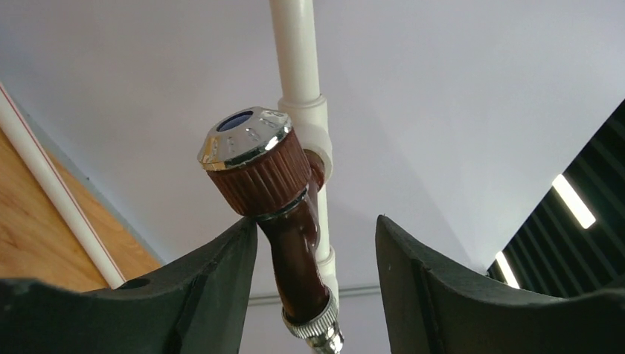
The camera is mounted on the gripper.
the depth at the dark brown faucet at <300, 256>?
about 125 millimeters
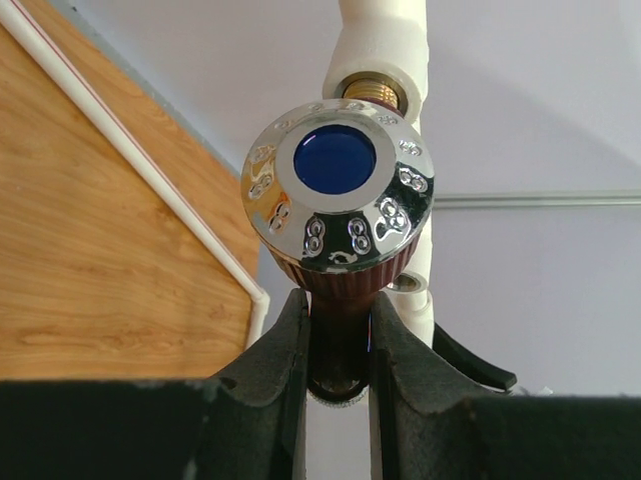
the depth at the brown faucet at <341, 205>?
about 90 millimeters
